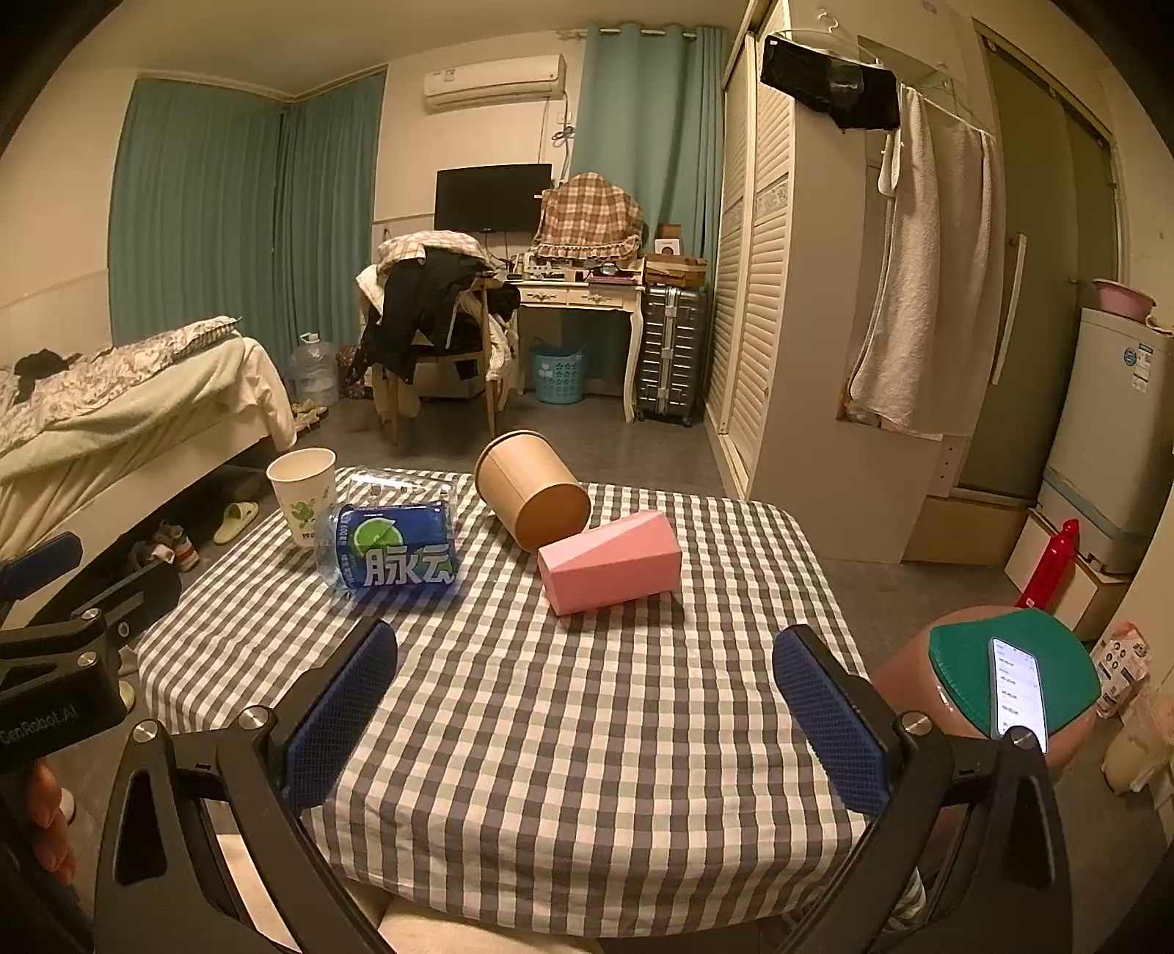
I'd like to know the width of the pink faceted cup at 610,563. Use cm. Answer: Around 5.9 centimetres, I'd say.
How long is the pink faceted cup at 610,563 at its longest point (cm)? Answer: My estimate is 10.0 centimetres.
Which is the far one, the brown paper cup at 531,489 or the pink faceted cup at 610,563? Answer: the brown paper cup
What's the camera depth reading for the blue-labelled plastic bottle (cm)? Answer: I'd estimate 30.7 centimetres.
